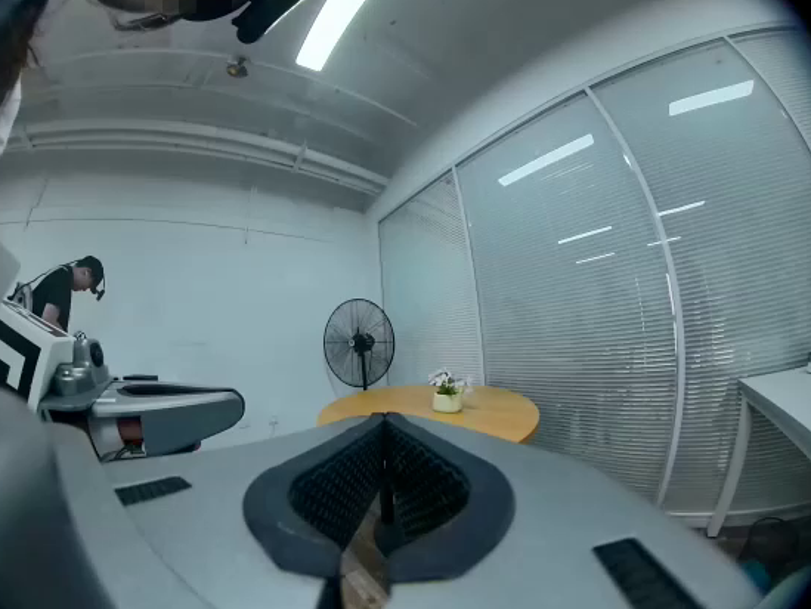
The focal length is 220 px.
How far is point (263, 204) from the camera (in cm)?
200.1
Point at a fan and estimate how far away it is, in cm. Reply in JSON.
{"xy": [359, 336], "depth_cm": 194.2}
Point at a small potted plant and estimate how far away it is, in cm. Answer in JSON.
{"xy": [448, 396], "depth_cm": 89.2}
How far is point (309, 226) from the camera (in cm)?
223.5
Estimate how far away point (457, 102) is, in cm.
149.7
